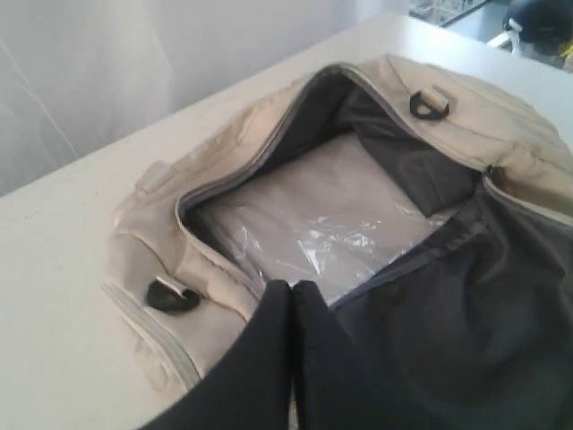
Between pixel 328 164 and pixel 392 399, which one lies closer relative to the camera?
pixel 392 399

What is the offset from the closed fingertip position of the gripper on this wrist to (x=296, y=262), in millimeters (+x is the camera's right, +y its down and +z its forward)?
(11, 40, 350)

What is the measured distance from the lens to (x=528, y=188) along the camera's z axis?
0.414 meters

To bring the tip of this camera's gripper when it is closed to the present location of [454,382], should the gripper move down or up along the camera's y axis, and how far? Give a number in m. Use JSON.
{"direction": "down", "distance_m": 0.114}

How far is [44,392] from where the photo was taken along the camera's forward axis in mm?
459

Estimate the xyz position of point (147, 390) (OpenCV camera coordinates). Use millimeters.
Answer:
(-139, 197, 450)

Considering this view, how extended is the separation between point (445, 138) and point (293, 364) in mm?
374

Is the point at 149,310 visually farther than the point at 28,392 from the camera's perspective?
No

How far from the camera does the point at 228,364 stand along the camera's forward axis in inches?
3.06

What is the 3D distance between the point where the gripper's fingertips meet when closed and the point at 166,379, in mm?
199

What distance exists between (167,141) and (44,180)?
0.200 meters

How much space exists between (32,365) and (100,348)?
7.4 cm

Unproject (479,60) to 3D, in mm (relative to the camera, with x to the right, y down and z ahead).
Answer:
(356, -247, 815)

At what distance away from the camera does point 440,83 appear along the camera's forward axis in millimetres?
459

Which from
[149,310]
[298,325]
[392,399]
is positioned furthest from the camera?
[149,310]

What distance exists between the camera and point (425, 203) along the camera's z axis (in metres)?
0.488

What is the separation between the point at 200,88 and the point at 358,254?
0.544 metres

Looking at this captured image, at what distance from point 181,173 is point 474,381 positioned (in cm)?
32.2

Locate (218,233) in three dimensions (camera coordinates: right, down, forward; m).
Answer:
(-0.076, 0.043, 0.502)

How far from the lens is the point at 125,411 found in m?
0.437

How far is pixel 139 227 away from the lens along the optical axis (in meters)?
0.374

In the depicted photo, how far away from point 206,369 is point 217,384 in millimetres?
224

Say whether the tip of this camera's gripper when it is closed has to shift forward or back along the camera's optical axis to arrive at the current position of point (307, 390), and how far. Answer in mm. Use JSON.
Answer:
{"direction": "back", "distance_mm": 48}

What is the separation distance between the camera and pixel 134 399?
1.456 feet

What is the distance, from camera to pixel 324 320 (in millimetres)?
93

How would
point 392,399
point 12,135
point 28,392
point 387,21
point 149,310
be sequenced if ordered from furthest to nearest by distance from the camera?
point 387,21
point 12,135
point 28,392
point 149,310
point 392,399

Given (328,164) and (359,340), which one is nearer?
(359,340)
